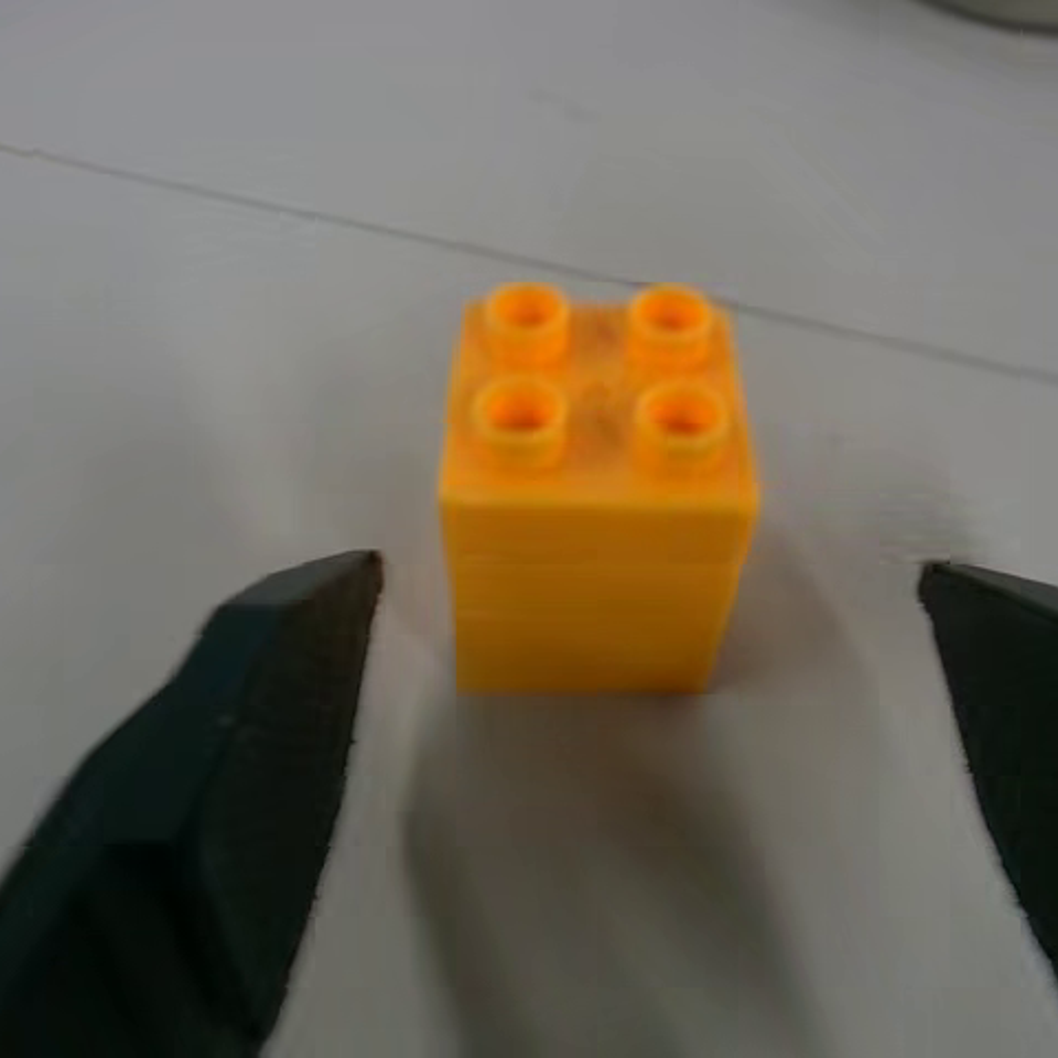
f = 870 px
To fit around the orange-yellow cube, the fingers should spread 3 cm.
The length of the orange-yellow cube is about 5 cm.
